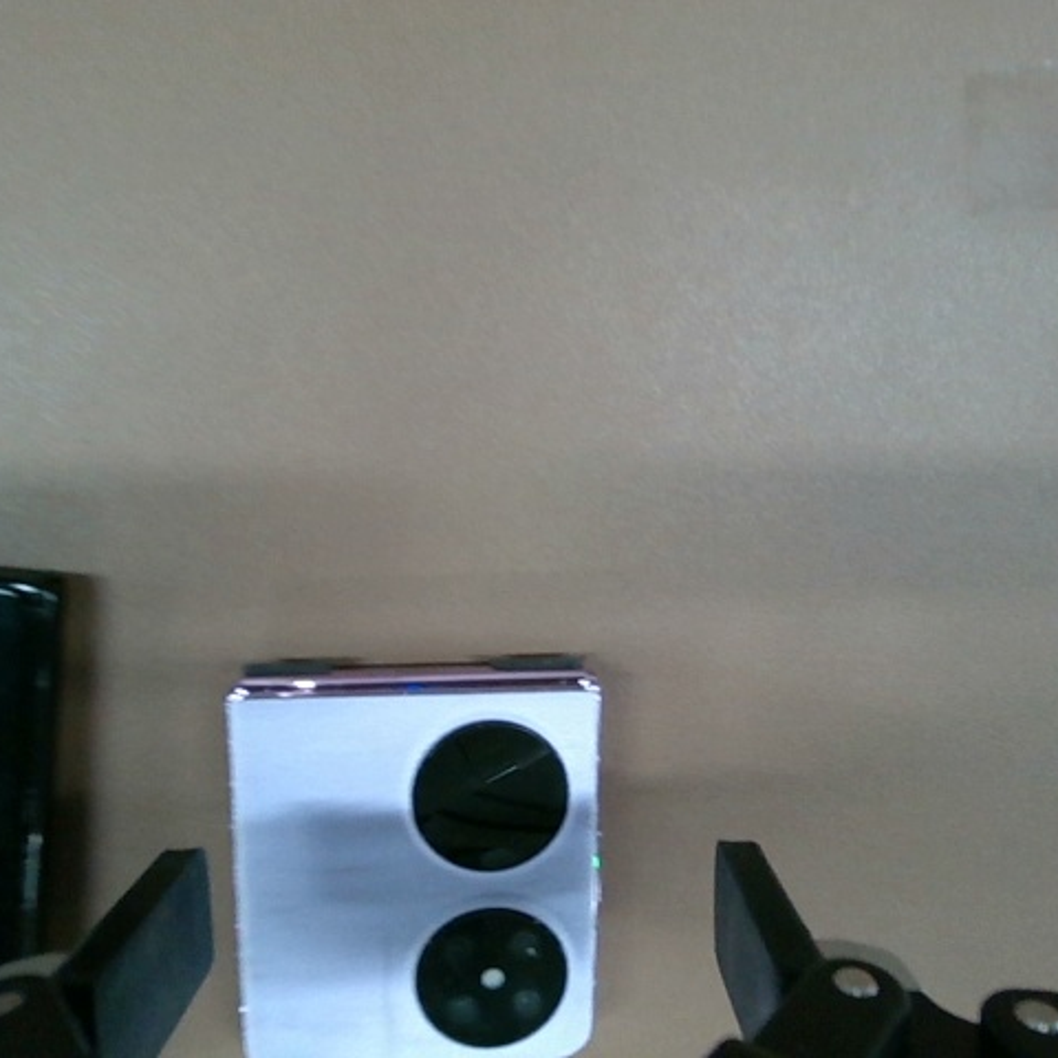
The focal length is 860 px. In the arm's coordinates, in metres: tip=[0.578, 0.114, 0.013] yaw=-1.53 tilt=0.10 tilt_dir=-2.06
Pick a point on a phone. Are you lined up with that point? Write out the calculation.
Phone: pixel (417, 860)
Going straight down, the gripper lands at: (465, 840)
Offset right in the picture ≈ -0.010 m
Offset up in the picture ≈ -0.004 m
Picture right, in the arm's axes = (cos(yaw), sin(yaw)) = (cos(-1.53), sin(-1.53)) = (0.041, -0.999)
Picture up, in the arm's axes = (-sin(yaw), cos(yaw)) = (0.999, 0.041)
Move = offset right · picture right + offset up · picture up = -0.010 · (0.041, -0.999) + (-0.004) · (0.999, 0.041) = (-0.004, 0.010) m
Target = tip + move = (0.578, 0.114) + (-0.004, 0.010) = (0.574, 0.124) m
Length of the move = √((-0.004)² + 0.010²) = 0.011 m
Lined up (within 0.02 m)? 0.011 < 0.02, so yes
